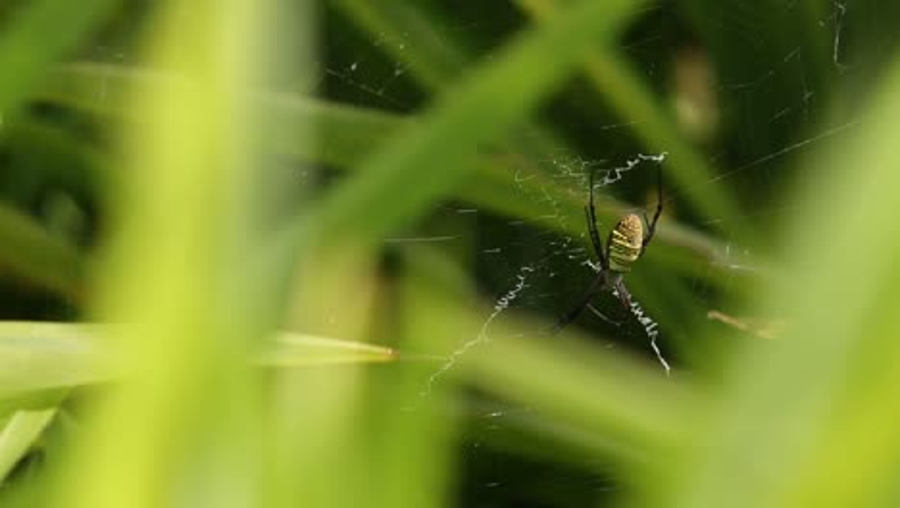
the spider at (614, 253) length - 4.1 centimeters
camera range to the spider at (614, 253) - 40.6 centimeters
